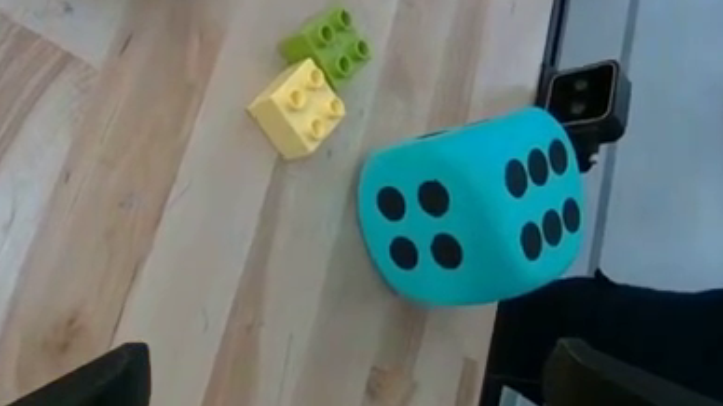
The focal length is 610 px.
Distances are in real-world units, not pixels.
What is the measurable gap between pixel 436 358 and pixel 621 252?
92.26 inches

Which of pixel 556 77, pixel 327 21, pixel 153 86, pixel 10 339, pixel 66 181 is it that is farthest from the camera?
pixel 556 77

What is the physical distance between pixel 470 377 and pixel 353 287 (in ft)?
0.365

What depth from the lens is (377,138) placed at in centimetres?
33.2

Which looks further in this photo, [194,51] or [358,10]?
[358,10]

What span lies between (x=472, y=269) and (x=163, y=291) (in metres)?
0.134

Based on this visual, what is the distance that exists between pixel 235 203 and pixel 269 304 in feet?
0.158

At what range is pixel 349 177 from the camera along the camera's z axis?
1.030 ft

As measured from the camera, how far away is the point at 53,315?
0.666 feet

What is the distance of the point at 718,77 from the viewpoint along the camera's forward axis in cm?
331.4

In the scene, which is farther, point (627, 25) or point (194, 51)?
point (627, 25)

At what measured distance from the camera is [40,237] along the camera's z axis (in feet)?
0.668

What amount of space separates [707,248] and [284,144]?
10.642 ft

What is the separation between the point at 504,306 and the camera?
0.398 m

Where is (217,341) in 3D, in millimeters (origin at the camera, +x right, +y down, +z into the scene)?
(-62, 59, 249)

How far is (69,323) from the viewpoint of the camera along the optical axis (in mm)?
207

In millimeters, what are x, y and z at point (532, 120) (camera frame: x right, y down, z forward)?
(76, -37, 291)

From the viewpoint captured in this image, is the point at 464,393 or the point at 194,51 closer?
the point at 194,51

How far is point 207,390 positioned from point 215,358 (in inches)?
0.53

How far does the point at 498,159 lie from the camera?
267 millimetres

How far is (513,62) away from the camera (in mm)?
435

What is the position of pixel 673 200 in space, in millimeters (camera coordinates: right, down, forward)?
(1364, -3, 2844)

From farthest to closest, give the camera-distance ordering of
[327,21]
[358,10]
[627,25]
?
[627,25]
[358,10]
[327,21]
